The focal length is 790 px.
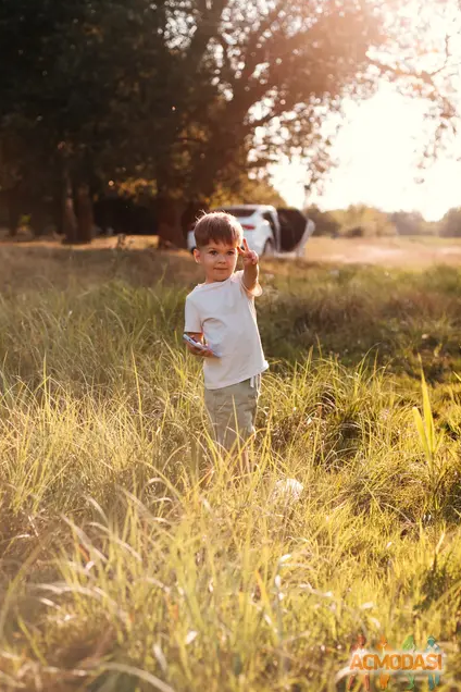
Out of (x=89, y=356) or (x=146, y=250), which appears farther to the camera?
(x=146, y=250)

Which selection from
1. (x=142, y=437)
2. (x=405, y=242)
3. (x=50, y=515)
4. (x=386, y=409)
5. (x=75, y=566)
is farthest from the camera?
(x=405, y=242)

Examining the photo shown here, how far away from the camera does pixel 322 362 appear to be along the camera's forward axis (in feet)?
21.3

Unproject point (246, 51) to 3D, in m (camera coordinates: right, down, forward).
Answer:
(0.34, -6.34, 16.92)

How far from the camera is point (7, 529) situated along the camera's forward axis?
3122 millimetres

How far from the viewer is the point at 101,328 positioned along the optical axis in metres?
6.26

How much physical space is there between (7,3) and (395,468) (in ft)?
47.3

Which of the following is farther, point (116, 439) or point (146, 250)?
point (146, 250)

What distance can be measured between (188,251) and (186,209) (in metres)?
5.50

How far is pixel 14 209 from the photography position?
3939 centimetres

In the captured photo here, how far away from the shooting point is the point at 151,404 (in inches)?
190

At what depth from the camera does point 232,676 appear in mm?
2065

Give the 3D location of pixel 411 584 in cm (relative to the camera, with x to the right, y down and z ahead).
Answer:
(66, 87, 290)

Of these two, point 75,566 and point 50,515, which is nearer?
point 75,566

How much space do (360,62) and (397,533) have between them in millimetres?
14757

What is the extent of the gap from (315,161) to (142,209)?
1983 cm

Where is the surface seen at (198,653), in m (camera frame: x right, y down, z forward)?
(-0.09, 0.84, 2.18)

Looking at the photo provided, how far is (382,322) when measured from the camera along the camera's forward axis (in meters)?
8.28

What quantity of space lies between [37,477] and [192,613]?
57.7 inches

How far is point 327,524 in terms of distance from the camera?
3386 millimetres

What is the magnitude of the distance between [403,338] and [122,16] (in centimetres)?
992

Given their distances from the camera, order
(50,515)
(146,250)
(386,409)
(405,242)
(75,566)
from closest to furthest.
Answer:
1. (75,566)
2. (50,515)
3. (386,409)
4. (146,250)
5. (405,242)

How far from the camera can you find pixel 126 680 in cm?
213
